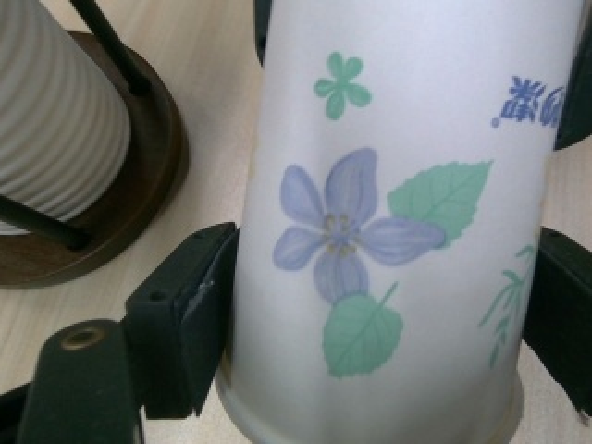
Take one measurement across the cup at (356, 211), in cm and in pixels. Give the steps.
Actual size ≈ 4.5 cm
Edges: (249, 196), (536, 238)
Apparent size = sqrt((536 - 249)^2 + (238 - 196)^2) = 290 px
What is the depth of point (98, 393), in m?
0.048
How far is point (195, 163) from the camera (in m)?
0.163
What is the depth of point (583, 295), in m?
0.064
